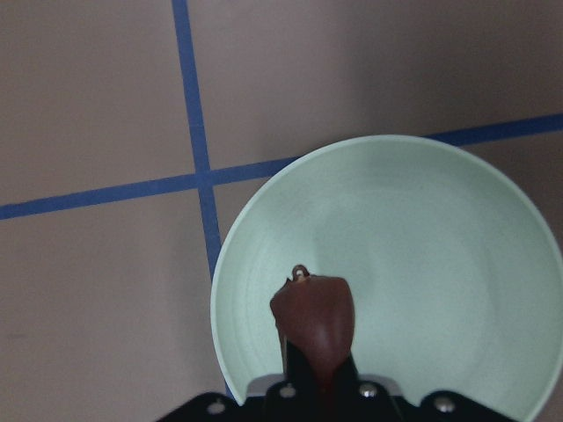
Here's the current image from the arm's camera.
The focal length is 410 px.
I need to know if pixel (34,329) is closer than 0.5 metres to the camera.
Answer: Yes.
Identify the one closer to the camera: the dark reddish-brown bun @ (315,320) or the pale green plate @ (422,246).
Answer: The dark reddish-brown bun.
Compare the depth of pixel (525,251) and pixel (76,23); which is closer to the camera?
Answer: Pixel (525,251).
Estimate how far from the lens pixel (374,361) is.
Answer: Roughly 0.249 metres.
